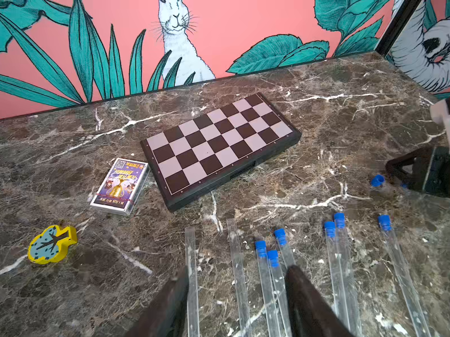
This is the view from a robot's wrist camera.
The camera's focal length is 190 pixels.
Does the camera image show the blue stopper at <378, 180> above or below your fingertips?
Above.

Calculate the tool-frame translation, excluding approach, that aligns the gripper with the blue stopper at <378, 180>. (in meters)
Right: 0.261 m, then down: 0.091 m.

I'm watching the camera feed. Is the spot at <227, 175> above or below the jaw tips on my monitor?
Above.

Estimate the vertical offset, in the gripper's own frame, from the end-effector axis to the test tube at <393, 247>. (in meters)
Down: 0.150 m.

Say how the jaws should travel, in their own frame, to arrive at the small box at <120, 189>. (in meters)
Left: 0.190 m, then down: 0.089 m, then forward: 0.206 m.

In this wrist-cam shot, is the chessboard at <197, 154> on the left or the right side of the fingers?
Left.

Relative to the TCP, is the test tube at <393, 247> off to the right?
Yep.

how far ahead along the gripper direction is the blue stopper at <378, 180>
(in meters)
~0.234 m.

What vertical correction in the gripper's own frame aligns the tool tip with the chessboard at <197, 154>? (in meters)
Down: 0.053 m.

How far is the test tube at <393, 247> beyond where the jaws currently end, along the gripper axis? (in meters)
~0.146 m.

